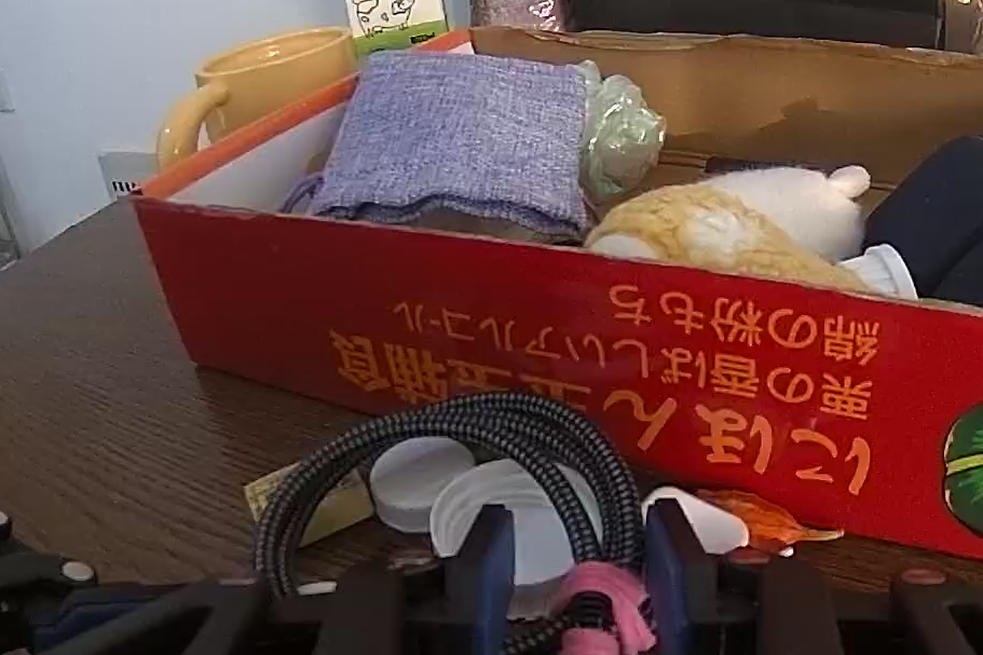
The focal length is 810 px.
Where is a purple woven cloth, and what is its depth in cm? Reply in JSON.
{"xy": [466, 133], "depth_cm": 27.0}
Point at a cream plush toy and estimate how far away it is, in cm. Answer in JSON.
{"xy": [753, 212], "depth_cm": 22.2}
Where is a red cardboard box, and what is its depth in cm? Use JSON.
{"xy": [964, 431], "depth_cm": 15.8}
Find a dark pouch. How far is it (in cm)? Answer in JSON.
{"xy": [982, 226], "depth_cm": 21.6}
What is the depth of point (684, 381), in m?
0.18
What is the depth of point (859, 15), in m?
0.46
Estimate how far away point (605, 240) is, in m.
0.21
